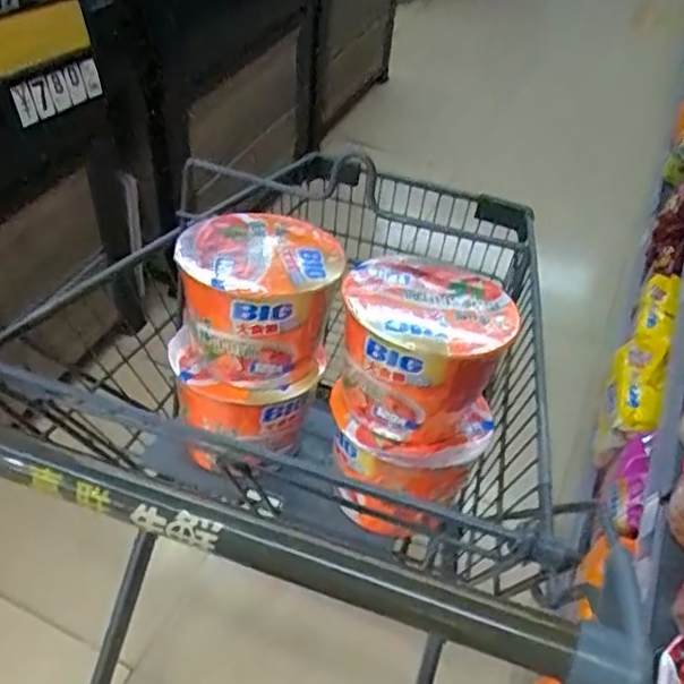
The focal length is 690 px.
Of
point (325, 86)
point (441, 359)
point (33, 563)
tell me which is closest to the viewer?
point (441, 359)

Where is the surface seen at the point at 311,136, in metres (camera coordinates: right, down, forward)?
(-0.104, -0.714, 2.383)

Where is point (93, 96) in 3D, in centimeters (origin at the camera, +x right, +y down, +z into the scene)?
(-41.6, -41.1, 114.9)

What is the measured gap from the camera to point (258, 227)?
63.2 centimetres

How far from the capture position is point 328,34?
2152mm

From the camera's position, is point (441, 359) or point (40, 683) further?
point (40, 683)

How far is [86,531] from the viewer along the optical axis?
4.638ft

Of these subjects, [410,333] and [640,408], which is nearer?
[410,333]

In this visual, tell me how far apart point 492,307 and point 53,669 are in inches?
45.63

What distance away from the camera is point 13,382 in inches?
20.54

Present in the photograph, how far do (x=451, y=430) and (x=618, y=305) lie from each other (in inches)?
56.09

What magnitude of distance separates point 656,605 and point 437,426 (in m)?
0.547

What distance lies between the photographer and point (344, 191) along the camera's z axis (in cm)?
108.4

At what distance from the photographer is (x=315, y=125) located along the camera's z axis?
2.352 m

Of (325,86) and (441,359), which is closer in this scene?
(441,359)

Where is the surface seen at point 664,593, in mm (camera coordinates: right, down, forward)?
(428, 335, 912)

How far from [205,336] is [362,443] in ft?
0.538

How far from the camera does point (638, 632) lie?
312 millimetres

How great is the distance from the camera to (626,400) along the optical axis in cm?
125.4

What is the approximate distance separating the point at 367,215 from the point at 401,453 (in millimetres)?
632

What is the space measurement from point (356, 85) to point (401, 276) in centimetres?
215.8

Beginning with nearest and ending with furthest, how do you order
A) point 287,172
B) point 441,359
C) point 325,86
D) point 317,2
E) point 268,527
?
point 268,527, point 441,359, point 287,172, point 317,2, point 325,86

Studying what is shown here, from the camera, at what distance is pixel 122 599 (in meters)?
0.980
